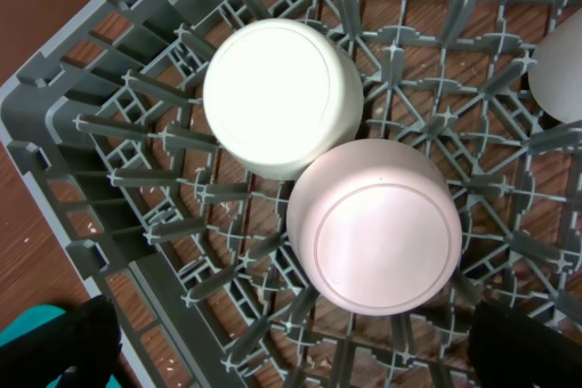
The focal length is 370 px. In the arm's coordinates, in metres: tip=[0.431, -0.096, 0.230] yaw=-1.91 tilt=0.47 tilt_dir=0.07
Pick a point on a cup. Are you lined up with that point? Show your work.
Cup: pixel (373, 226)
Going straight down, the gripper lands at: (337, 240)
Gap right in the image: about 0.021 m
Gap up in the image: about 0.009 m
Image right, in the arm's axes = (cos(yaw), sin(yaw)) = (cos(-1.91), sin(-1.91)) = (-0.333, -0.943)
Image up, in the arm's axes = (-sin(yaw), cos(yaw)) = (0.943, -0.333)
Move = gap right * image right + gap up * image up = 0.021 * (-0.333, -0.943) + 0.009 * (0.943, -0.333) = (0.001, -0.023) m
New position = tip + move = (0.431, -0.096) + (0.001, -0.023) = (0.432, -0.119) m
Length of the move = sqrt(0.001^2 + (-0.023)^2) = 0.023 m
Lined up (within 0.02 m)? 0.023 >= 0.02, so no
